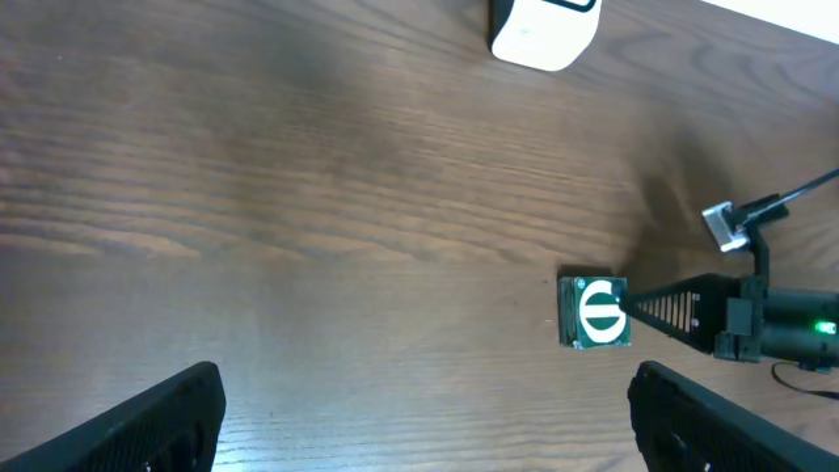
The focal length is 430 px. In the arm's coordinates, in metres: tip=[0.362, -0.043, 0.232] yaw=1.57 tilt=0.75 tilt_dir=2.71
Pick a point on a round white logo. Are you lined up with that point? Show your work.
Round white logo: pixel (607, 334)
Spot straight below the gripper: (304, 344)
Gap right in the picture ≈ 0.261 m
Gap up in the picture ≈ 0.008 m
Picture right, in the arm's axes = (cos(yaw), sin(yaw)) = (cos(1.57), sin(1.57)) = (0.001, 1.000)
Picture up, in the arm's axes = (-sin(yaw), cos(yaw)) = (-1.000, 0.001)
Move = gap right · picture right + gap up · picture up = 0.261 · (0.001, 1.000) + 0.008 · (-1.000, 0.001) = (-0.008, 0.261) m
Goal = tip + move = (0.362, -0.043) + (-0.008, 0.261) = (0.354, 0.218) m
Length of the move = √((-0.008)² + 0.261²) = 0.261 m
Lined up (within 0.02 m)? 0.261 ≥ 0.02, so no
